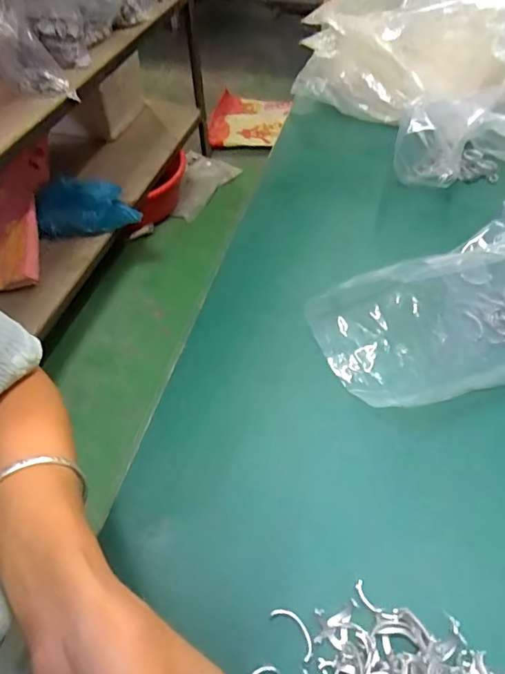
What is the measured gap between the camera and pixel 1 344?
12.63 inches

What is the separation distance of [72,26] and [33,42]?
0.12 meters

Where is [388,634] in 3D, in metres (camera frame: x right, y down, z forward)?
(0.085, 0.187, 0.301)

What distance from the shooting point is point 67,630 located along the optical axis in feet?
0.69

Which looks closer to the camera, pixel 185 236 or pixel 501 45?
pixel 501 45

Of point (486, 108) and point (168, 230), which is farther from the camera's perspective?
point (168, 230)

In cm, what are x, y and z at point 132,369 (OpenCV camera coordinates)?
(-33.9, 9.0, 135.1)

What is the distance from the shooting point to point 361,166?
61.8 cm

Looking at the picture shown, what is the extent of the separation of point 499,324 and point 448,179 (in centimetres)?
20.9

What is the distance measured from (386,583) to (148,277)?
4.318ft

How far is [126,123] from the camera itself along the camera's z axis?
66.49 inches

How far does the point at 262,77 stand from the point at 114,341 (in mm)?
1597

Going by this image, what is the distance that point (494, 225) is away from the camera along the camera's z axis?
491 millimetres

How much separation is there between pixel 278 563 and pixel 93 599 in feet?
0.50

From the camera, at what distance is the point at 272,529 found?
347 millimetres

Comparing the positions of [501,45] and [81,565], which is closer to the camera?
[81,565]

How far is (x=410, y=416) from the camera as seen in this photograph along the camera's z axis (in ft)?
1.29

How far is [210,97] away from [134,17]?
0.87 m

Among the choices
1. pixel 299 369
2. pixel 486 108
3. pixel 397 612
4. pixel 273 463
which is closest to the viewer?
pixel 397 612

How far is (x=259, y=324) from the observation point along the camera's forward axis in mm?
459

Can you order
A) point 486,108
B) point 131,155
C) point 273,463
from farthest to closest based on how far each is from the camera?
point 131,155 > point 486,108 > point 273,463

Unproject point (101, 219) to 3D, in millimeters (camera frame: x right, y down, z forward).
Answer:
(-398, -309, 1267)

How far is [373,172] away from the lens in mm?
605
